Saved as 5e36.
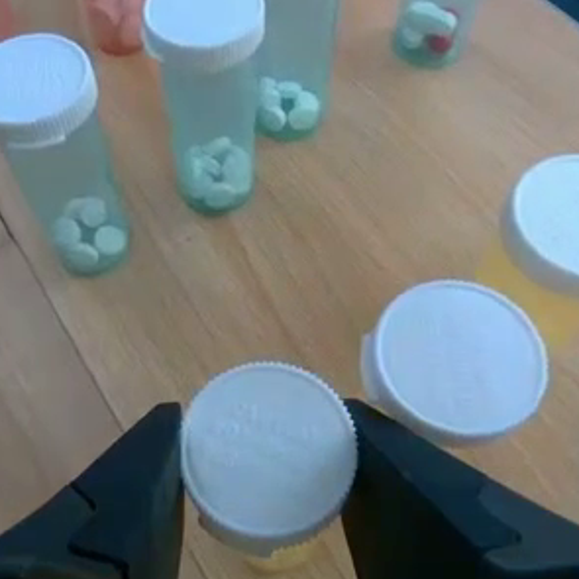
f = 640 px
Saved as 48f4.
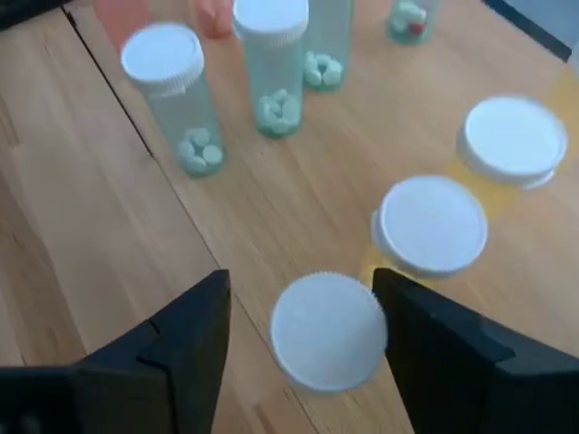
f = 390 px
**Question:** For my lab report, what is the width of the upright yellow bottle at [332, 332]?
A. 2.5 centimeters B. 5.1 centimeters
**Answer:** A.

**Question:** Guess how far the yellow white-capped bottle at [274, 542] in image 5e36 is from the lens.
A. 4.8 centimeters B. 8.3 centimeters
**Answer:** B.

